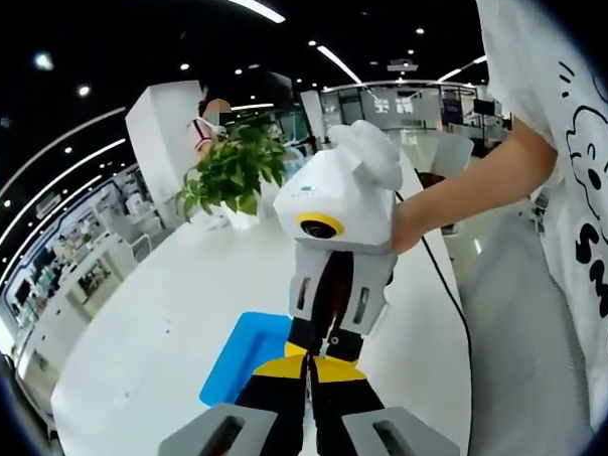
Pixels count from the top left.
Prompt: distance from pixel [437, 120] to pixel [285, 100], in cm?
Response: Approximately 507.1 cm.

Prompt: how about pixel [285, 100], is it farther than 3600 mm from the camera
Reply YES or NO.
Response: NO

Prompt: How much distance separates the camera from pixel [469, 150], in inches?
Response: Close to 29.6 in.

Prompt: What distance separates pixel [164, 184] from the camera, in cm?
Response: It's about 260.3 cm away.

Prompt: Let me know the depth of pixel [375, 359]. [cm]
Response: Roughly 24.5 cm.

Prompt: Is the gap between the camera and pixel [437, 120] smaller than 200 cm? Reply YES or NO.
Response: NO

